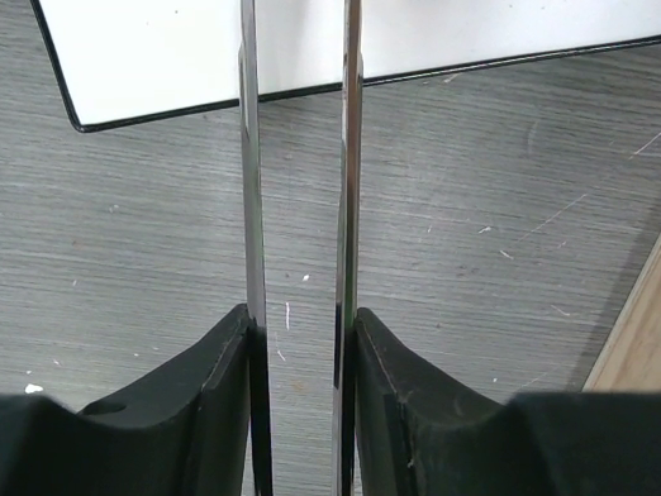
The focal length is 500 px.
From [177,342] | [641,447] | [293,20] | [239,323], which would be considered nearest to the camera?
[641,447]

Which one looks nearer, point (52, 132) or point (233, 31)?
point (233, 31)

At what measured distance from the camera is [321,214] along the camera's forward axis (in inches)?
8.87

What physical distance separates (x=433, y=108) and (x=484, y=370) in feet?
0.487

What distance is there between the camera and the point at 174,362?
9.7cm

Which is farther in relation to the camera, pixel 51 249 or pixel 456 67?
pixel 51 249

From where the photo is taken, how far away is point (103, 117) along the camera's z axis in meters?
0.174

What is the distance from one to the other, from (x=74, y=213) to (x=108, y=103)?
0.226 ft

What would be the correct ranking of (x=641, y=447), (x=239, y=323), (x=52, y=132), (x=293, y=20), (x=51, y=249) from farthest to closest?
(x=51, y=249) → (x=52, y=132) → (x=293, y=20) → (x=239, y=323) → (x=641, y=447)

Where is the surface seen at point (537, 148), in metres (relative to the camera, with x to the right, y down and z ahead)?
(0.088, -0.042, 0.215)

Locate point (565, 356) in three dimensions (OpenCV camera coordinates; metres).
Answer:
(0.127, 0.059, 0.272)

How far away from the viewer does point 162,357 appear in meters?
0.262

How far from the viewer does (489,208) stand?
228 mm

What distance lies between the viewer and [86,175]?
0.211 metres

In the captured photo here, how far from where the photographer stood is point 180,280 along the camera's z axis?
23.9 cm

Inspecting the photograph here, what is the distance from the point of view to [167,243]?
9.01 inches

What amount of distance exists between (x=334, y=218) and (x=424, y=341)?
8.6cm

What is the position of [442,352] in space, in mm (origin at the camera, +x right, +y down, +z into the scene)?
(60, 56, 267)

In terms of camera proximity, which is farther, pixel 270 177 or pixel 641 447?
pixel 270 177

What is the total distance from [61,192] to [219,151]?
74 mm

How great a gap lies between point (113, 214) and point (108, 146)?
3.2 centimetres

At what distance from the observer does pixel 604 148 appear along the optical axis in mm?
216
